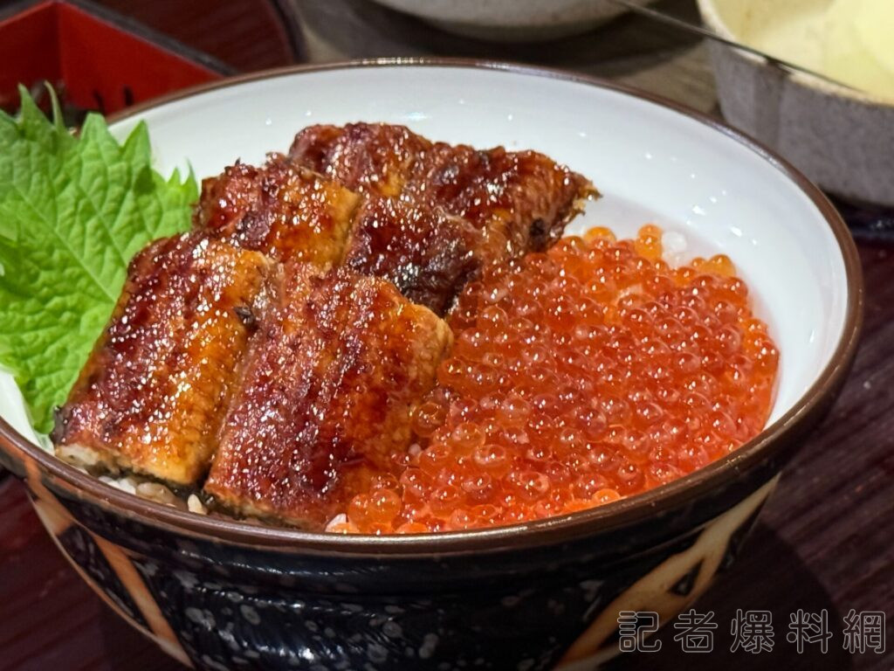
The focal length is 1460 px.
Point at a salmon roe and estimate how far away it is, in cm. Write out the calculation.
Position in the image: (576, 386)
Edges: (330, 526), (745, 300)
Size in pixels = sqrt((745 - 330)^2 + (526 - 300)^2) = 473 px
Real size ≈ 8.8 cm
Distance from the camera = focal length * real size / size in pixels = 1460 * 8.8 / 473 = 27.2 cm
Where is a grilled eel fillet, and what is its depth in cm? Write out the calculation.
Position in the image: (452, 183)
Edges: (294, 140), (573, 215)
Size in pixels = sqrt((573 - 294)^2 + (215 - 140)^2) = 289 px
Real size ≈ 6.1 cm
Distance from the camera = focal length * real size / size in pixels = 1460 * 6.1 / 289 = 30.8 cm
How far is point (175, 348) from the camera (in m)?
0.269
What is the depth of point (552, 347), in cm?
27.9
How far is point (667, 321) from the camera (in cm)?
28.4
